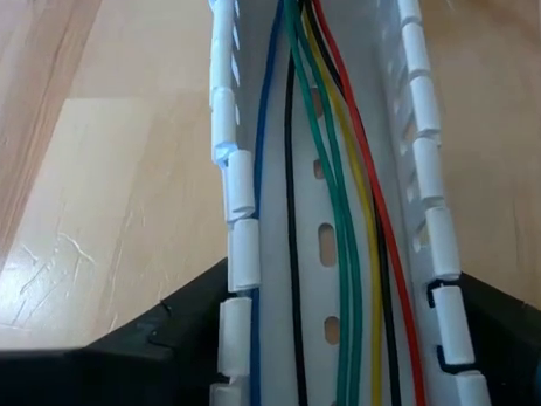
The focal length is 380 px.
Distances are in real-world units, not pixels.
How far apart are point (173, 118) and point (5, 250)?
81mm

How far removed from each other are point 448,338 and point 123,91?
5.87 inches

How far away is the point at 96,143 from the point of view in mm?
156

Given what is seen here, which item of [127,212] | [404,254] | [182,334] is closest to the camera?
[182,334]

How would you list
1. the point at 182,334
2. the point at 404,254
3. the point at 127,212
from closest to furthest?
the point at 182,334
the point at 404,254
the point at 127,212

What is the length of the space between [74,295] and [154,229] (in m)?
0.036

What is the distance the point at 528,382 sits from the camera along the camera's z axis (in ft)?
0.188

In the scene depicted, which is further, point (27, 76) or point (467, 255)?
point (27, 76)

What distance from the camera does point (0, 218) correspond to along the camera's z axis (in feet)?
0.511

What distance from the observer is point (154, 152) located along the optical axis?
148 mm

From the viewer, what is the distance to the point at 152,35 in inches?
6.56

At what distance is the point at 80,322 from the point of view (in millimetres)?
133

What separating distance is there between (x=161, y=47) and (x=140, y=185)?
0.204ft

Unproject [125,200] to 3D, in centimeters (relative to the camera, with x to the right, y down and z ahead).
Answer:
(-5.4, -0.1, 14.4)

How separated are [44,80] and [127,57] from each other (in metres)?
0.039

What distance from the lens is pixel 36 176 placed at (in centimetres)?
15.8

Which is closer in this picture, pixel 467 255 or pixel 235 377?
pixel 235 377

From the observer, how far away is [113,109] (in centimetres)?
15.9

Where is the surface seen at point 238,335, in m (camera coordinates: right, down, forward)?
(-0.006, 0.026, 0.076)

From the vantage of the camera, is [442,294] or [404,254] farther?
[404,254]

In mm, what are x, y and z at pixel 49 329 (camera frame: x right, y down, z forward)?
(-76, 44, 135)

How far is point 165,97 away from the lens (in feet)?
0.509

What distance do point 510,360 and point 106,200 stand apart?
0.446ft
